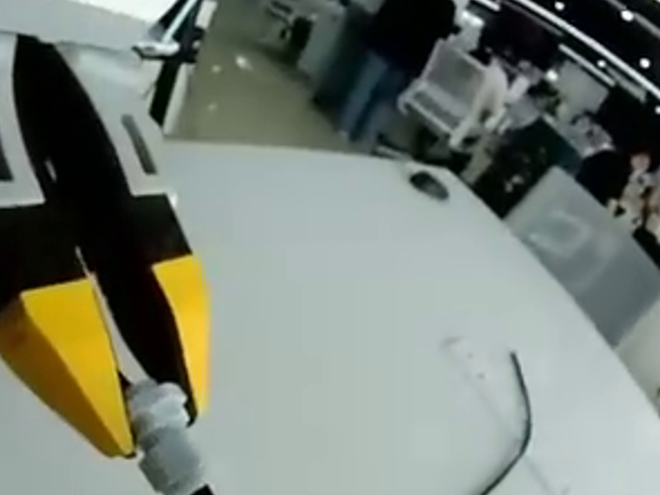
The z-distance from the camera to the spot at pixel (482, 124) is 3.11 m.
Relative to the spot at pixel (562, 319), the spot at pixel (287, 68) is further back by 3.23 m.
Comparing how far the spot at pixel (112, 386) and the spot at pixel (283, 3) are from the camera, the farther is the spot at pixel (283, 3).
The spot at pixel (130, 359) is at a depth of 0.36 m.
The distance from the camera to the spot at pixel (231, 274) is 0.51 m.
